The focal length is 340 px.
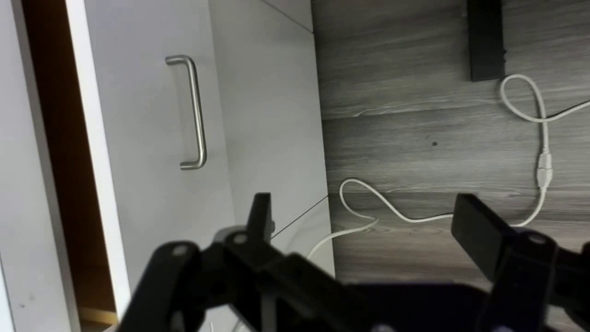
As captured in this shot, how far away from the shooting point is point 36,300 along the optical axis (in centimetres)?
25.4

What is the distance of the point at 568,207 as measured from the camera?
818 millimetres

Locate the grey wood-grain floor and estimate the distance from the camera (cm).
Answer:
(392, 152), 93.8 cm

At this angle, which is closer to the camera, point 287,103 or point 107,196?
point 107,196

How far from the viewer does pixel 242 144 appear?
0.546m

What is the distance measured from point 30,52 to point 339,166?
2.627 feet

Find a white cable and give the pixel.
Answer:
(417, 220)

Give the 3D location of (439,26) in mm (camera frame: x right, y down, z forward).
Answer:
(360, -358, 859)

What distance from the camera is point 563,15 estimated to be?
2.515 ft

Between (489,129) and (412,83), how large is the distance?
223 mm

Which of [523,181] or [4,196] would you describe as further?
[523,181]

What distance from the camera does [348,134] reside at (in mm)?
971

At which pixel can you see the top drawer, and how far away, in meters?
[143,138], 0.292 meters

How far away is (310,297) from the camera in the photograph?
0.082 meters

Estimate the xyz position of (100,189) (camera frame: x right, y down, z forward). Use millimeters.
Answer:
(-157, 18, 269)

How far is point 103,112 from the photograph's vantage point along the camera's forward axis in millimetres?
259

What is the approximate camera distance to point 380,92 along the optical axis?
928 millimetres

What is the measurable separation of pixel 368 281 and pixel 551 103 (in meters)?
0.661

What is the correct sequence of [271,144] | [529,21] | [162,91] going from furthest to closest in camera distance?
[529,21]
[271,144]
[162,91]

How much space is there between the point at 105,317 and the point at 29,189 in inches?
5.25
